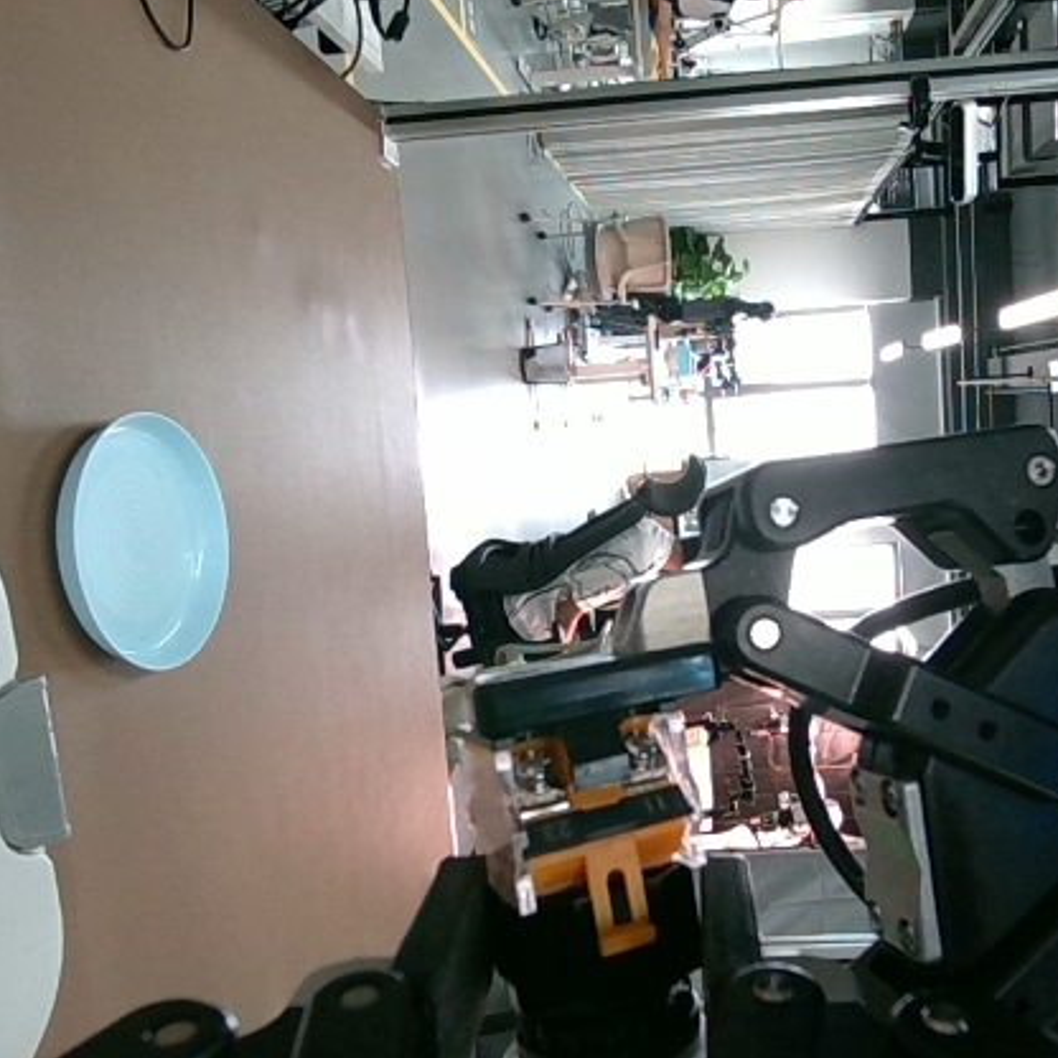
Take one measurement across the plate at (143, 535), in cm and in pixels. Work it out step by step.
True size ≈ 18.3 cm
Edges: (142, 413), (142, 667)
Size in the image = 667 − 413 = 254 px
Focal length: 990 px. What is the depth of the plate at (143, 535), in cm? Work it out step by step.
Distance from the camera = focal length × true size ÷ size in the image = 990 × 18.3 ÷ 254 = 71.3 cm
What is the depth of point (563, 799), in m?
0.158
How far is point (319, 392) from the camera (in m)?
1.061
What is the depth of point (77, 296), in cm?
66.6
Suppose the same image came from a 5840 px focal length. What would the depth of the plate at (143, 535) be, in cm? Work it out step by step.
Distance from the camera = focal length × true size ÷ size in the image = 5840 × 18.3 ÷ 254 = 420.8 cm
